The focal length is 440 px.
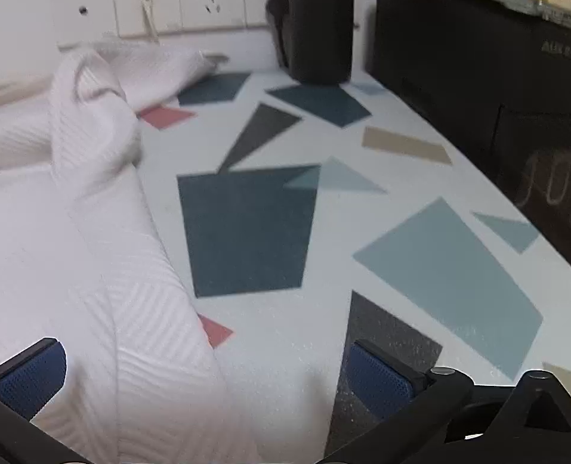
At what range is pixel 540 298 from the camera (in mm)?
257

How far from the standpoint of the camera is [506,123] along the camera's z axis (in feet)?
1.243

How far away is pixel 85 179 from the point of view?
29.0cm

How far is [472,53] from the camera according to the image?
0.400 meters

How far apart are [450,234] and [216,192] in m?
0.176

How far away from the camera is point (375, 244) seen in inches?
11.60

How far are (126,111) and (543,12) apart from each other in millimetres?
375

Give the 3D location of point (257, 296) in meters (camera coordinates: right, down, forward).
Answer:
(-0.016, 0.037, 0.253)

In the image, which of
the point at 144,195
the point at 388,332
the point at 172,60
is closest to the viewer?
the point at 388,332

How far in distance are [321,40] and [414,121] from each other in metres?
0.158

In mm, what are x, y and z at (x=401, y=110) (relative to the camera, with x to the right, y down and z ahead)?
(137, -138, 491)

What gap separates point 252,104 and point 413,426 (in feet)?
1.485

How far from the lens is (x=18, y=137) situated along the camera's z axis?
12.86 inches

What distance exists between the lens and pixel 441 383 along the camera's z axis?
88 mm

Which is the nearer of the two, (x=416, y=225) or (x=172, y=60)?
(x=416, y=225)

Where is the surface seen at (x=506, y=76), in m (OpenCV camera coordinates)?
(0.212, -0.141, 0.363)

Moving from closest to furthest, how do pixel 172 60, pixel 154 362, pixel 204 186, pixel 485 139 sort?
1. pixel 154 362
2. pixel 204 186
3. pixel 485 139
4. pixel 172 60

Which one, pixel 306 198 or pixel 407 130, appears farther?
pixel 407 130

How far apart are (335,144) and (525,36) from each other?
211 millimetres

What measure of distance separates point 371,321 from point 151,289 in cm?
11.9

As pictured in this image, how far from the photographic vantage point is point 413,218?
31.9 centimetres

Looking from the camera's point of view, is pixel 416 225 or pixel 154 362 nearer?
pixel 154 362

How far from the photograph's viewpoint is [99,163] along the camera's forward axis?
308mm
